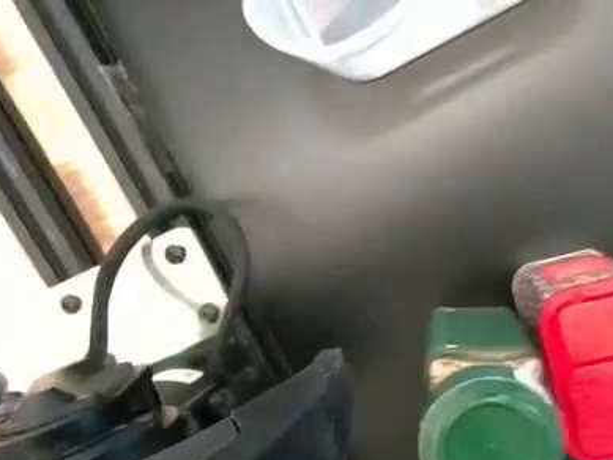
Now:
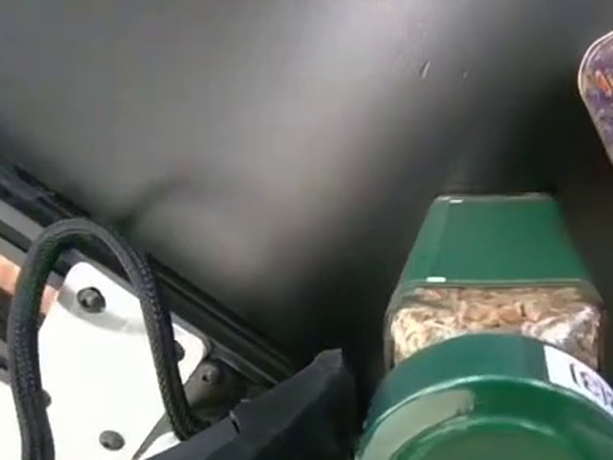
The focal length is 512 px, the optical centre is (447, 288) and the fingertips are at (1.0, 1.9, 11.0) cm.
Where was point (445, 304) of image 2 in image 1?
[460, 356]
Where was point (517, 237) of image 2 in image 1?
[491, 327]
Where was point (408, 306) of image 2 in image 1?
[440, 358]
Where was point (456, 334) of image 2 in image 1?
[469, 365]
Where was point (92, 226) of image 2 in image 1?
[209, 208]
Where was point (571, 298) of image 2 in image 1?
[523, 354]
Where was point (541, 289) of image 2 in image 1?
[507, 350]
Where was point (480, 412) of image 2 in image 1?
[489, 394]
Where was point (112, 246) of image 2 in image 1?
[213, 226]
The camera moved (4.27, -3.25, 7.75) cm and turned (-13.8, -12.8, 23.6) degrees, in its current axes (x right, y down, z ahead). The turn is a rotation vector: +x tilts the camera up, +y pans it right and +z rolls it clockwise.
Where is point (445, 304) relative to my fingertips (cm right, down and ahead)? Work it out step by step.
In image 1: (460, 356)
Lens distortion: small
With the camera's turn undone = (460, 356) rotated by (13.8, 12.8, -23.6) degrees = (576, 200)
Shift in x = 576 − 445 = 131 px
Pixels from centre = 576 − 447 = 129 px
Depth = (focal length × move right − pixels from centre × move ahead) / shift = (512 × 4.27 − 129 × 7.75) / 131 = (2186.24 − 999.75) / 131 = 1186.49 / 131 = 9.1 cm
Right of the camera = (x − centre x) × depth / focal length = (445 − 447) × 9.1 / 512 = 0.0 cm
Down from the camera = (y − centre y) × depth / focal length = (304 − 288) × 9.1 / 512 = 0.3 cm
Offset = (right, down, depth) − fingertips = (0.0, 0.3, 9.1) − (1.0, 1.9, 11.0) = (-1.0, -1.6, -1.9) cm
Between the fingers? no
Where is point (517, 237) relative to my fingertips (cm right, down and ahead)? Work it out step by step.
In image 1: (491, 327)
Lens distortion: small
With the camera's turn undone = (491, 327) rotated by (13.8, 12.8, -23.6) degrees = (596, 158)
Shift in x = 596 − 517 = 79 px
Pixels from centre = 596 − 447 = 149 px
Depth = (focal length × move right − pixels from centre × move ahead) / shift = (512 × 4.27 − 149 × 7.75) / 79 = (2186.24 − 1154.75) / 79 = 1031.49 / 79 = 13.1 cm
Right of the camera = (x − centre x) × depth / focal length = (517 − 447) × 13.1 / 512 = 1.8 cm
Down from the camera = (y − centre y) × depth / focal length = (237 − 288) × 13.1 / 512 = -1.3 cm
Offset = (right, down, depth) − fingertips = (1.8, -1.3, 13.1) − (1.0, 1.9, 11.0) = (0.8, -3.2, 2.1) cm
Between the fingers? no
